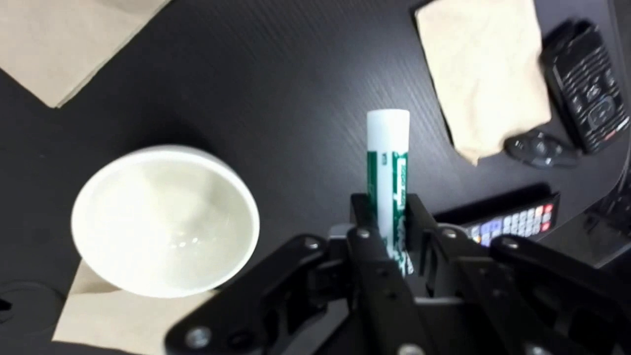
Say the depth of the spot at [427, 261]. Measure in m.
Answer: Around 0.130 m.
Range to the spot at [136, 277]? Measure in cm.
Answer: Around 28.7 cm.
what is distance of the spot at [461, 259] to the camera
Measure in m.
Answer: Around 0.105 m.
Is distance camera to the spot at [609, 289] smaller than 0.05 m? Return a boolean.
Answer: False
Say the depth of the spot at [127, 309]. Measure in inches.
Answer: Around 13.9 in.
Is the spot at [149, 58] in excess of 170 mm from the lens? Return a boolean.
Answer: True
